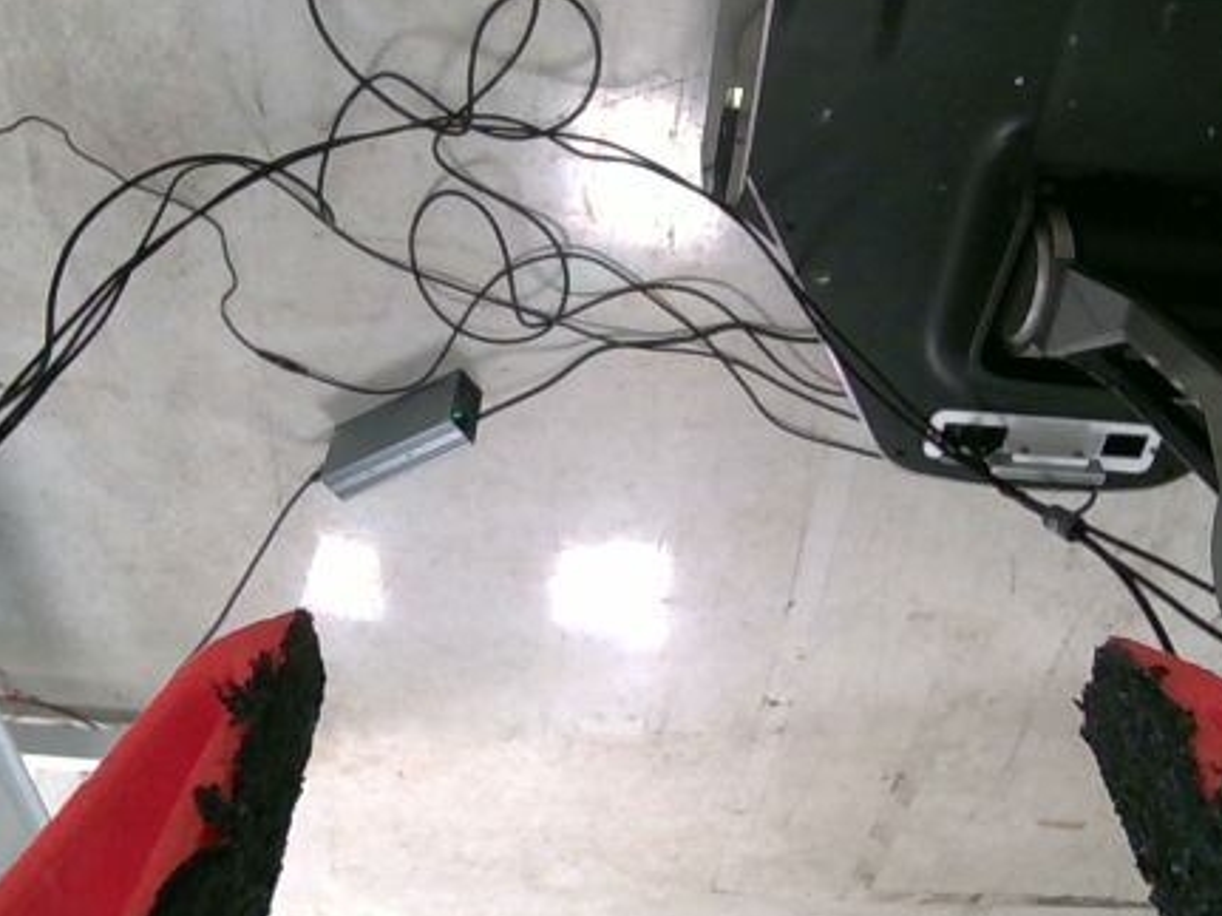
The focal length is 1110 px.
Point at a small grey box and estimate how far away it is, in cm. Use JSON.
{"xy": [423, 423], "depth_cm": 133.7}
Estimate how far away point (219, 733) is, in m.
0.080
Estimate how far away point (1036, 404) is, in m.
0.970
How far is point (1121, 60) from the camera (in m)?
0.841
